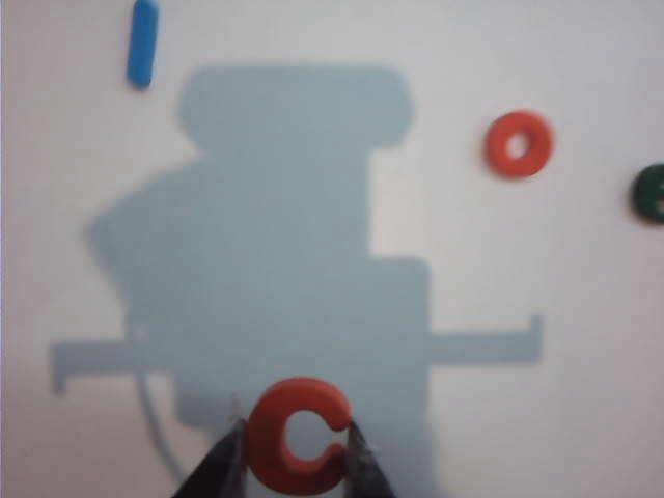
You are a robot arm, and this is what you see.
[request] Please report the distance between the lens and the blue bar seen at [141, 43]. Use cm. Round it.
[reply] Close to 17 cm.
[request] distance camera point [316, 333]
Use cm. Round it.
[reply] 18 cm.
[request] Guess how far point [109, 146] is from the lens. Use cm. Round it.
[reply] About 17 cm from the camera.
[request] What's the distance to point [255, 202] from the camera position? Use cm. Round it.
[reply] Around 18 cm.
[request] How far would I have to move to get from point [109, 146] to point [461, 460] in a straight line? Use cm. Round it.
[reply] 18 cm or so.
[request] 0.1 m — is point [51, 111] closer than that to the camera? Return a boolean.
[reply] false
